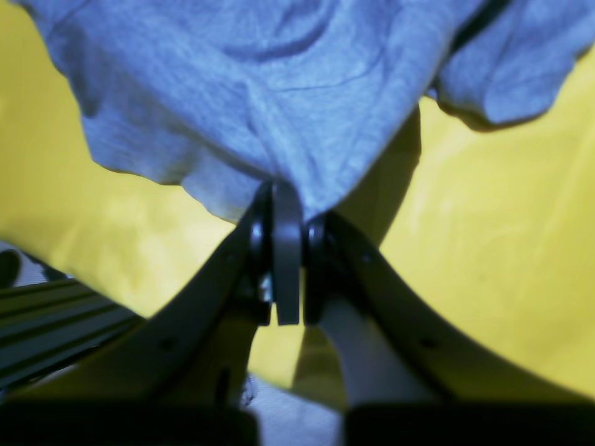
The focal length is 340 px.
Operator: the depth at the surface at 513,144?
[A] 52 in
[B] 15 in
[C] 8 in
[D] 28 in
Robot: [C] 8 in
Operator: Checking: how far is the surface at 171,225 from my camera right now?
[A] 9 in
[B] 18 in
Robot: [A] 9 in
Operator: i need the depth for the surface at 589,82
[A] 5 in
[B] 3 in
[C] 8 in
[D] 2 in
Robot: [C] 8 in
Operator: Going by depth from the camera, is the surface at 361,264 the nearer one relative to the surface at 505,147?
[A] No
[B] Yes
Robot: [B] Yes
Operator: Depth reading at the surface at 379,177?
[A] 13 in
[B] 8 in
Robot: [B] 8 in
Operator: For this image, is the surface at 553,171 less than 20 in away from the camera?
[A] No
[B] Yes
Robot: [B] Yes
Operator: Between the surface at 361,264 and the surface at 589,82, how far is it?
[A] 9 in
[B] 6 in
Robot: [A] 9 in
